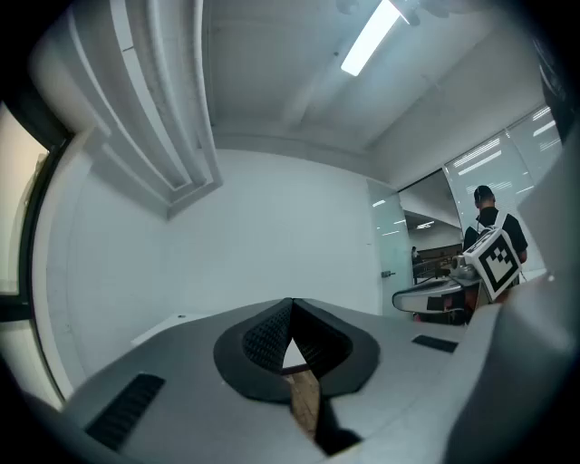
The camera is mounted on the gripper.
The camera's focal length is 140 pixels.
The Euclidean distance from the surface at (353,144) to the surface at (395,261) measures two hundred twenty-six centimetres.
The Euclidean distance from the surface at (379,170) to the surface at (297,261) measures two hundred fifty centimetres.
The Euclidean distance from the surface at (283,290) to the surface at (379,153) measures three hundred eleven centimetres.
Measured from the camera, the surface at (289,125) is one hundred eighty-nine centimetres away.
